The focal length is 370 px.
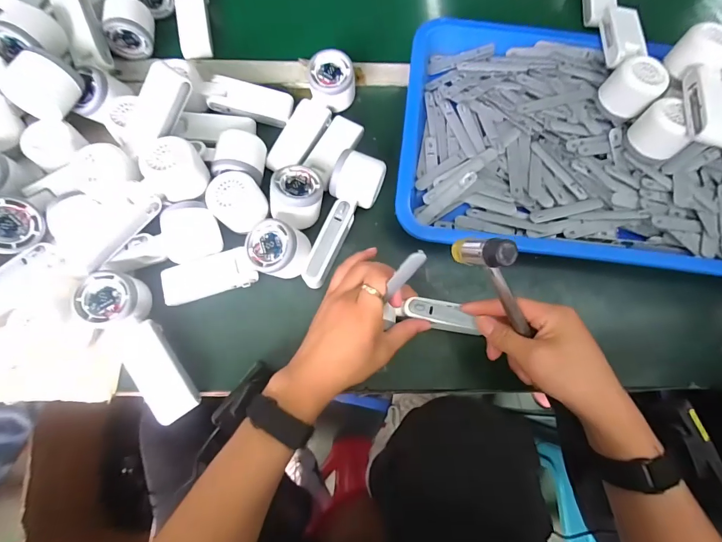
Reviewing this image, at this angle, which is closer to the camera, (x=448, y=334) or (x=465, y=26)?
(x=448, y=334)

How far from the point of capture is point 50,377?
15.17 inches

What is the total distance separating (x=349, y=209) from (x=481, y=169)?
0.187 m

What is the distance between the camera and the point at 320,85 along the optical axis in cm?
45.9

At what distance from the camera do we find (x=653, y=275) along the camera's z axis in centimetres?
43.4

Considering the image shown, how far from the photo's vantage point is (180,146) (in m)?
0.388

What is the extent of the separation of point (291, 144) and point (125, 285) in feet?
0.819

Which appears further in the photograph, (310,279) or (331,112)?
(331,112)

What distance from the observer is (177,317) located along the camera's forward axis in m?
0.411

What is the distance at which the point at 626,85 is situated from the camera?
1.418ft

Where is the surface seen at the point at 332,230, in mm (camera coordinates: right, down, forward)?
(-32, -45, 406)

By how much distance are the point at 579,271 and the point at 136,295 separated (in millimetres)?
504

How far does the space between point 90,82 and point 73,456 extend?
76.7cm

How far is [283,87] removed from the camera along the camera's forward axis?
1.665 feet

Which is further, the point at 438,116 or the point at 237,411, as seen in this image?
the point at 438,116

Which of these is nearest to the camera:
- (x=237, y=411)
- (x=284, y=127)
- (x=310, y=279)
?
(x=237, y=411)

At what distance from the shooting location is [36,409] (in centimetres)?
64.7

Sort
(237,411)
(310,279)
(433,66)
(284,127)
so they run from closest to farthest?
(237,411) → (310,279) → (284,127) → (433,66)

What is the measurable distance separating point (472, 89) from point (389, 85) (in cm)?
11.4

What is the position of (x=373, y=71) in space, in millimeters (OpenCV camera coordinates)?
(18, -288, 529)

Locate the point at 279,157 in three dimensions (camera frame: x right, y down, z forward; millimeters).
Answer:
(-102, -142, 459)

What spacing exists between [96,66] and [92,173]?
0.171 m

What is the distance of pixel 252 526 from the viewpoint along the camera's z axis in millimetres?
308
